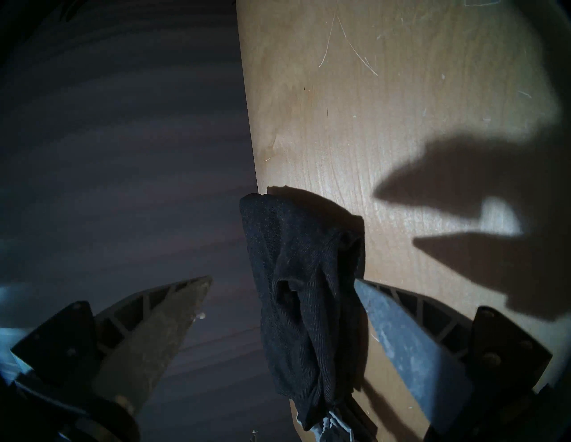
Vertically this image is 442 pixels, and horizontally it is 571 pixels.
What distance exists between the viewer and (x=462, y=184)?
10.2 centimetres

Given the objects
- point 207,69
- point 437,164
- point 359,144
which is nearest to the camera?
point 437,164

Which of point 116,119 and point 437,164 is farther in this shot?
point 116,119

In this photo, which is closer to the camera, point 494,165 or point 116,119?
point 494,165

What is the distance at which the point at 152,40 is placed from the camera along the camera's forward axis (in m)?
0.700

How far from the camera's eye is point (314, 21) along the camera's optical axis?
177 millimetres

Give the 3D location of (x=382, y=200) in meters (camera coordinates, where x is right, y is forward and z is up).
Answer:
(0.074, 0.157, 0.014)

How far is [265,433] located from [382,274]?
1.752 metres

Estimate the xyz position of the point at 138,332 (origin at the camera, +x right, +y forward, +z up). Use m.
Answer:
(-0.045, 0.060, -0.035)

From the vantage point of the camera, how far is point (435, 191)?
118 millimetres

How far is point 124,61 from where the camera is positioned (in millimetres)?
679

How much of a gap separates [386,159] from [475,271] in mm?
89

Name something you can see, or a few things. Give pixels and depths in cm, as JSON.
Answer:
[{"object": "black shorts", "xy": [297, 277], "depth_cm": 18.5}]

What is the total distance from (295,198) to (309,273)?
0.138 meters

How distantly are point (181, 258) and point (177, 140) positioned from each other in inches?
19.14

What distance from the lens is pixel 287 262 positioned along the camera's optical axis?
193 mm

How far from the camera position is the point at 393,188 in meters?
0.146

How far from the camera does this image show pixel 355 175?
179mm
